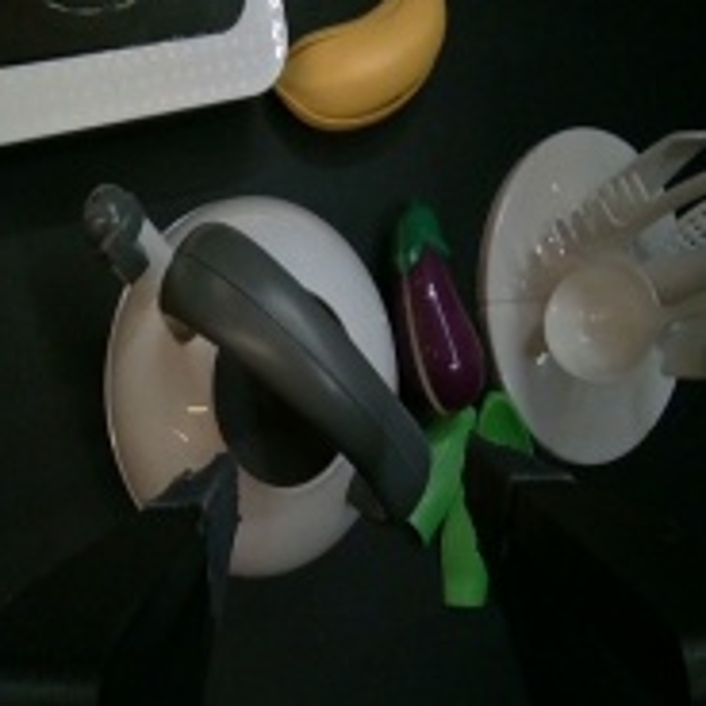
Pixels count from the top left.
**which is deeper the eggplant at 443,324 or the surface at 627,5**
The surface at 627,5

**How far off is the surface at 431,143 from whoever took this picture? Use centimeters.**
34.2 centimeters

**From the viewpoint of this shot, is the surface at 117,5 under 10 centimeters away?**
No

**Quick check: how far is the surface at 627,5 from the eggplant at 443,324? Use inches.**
8.9 inches

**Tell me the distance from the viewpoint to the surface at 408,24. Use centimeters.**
31.2 centimeters

